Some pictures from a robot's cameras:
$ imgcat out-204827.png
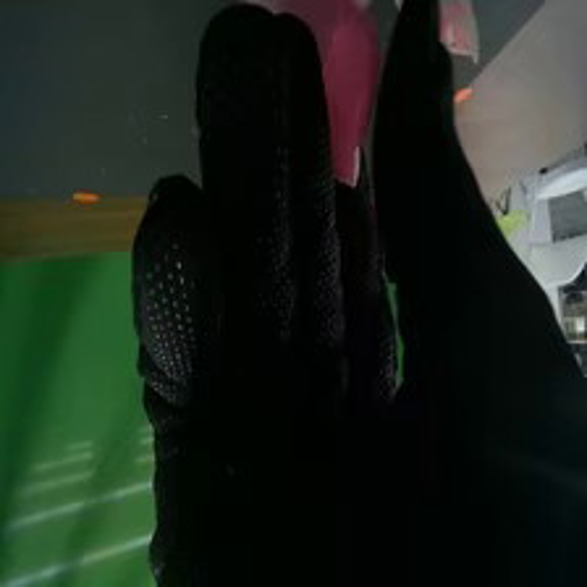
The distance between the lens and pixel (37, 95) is 17 centimeters.
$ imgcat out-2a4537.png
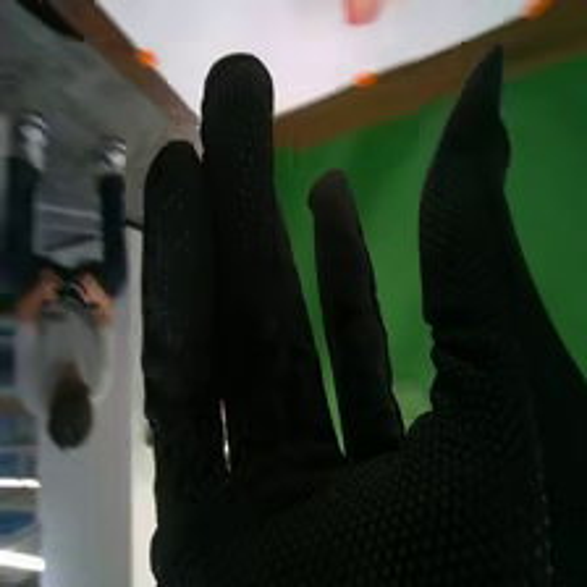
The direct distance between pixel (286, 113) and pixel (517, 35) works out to 21 centimeters.
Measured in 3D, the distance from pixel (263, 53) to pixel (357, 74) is 9 centimeters.
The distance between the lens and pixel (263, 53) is 24 centimeters.
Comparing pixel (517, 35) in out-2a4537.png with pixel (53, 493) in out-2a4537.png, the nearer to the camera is pixel (517, 35) in out-2a4537.png.
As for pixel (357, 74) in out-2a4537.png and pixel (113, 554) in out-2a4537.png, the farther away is pixel (113, 554) in out-2a4537.png.
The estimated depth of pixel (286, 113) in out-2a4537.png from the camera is 30 centimeters.
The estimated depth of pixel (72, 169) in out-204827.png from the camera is 23 centimeters.
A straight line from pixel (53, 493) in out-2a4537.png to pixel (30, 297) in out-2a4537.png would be 164 centimeters long.
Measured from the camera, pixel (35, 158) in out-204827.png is 21 centimeters away.
